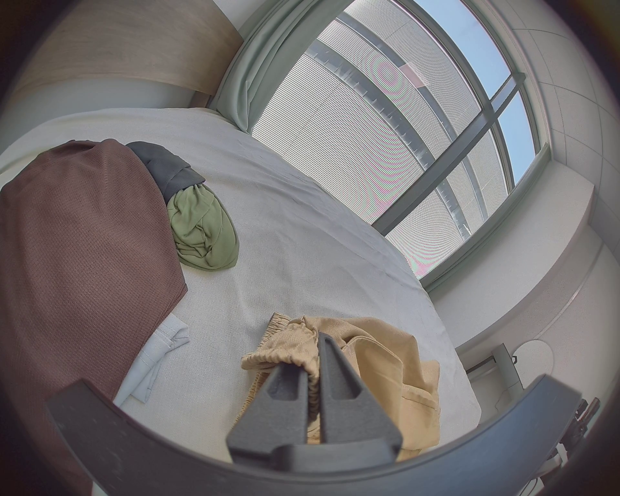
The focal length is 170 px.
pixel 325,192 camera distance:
103.1 cm
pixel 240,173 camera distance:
41.7 cm
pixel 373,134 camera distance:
101.9 cm
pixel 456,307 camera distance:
140.1 cm
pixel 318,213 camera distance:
62.3 cm
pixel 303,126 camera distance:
95.5 cm
